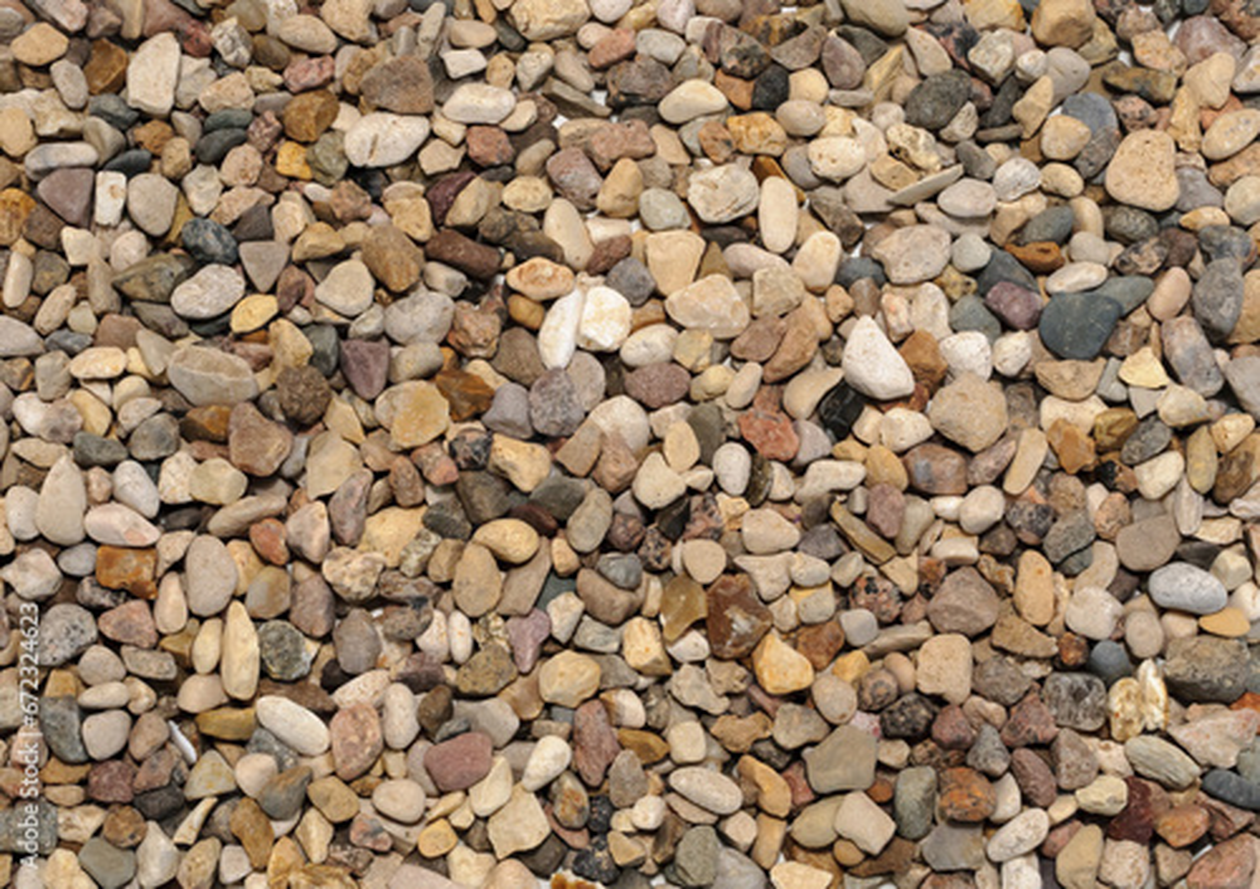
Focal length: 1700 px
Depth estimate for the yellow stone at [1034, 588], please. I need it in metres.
0.47 m.
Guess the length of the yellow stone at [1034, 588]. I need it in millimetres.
Probably 21 mm.
